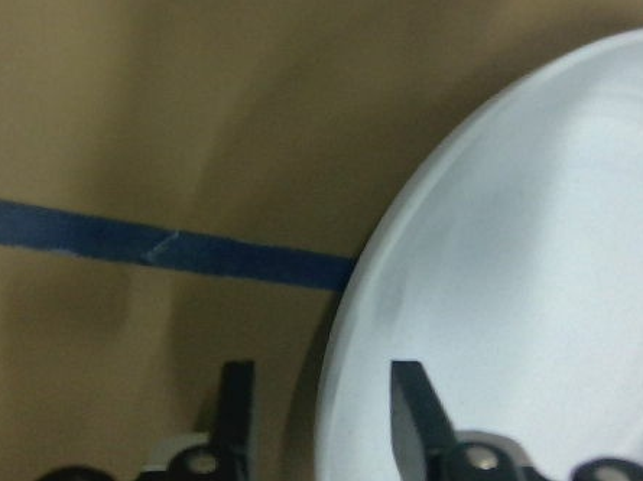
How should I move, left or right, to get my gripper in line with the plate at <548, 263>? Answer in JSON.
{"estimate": "right"}
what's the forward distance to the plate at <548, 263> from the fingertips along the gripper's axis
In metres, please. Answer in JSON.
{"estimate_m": 0.055}
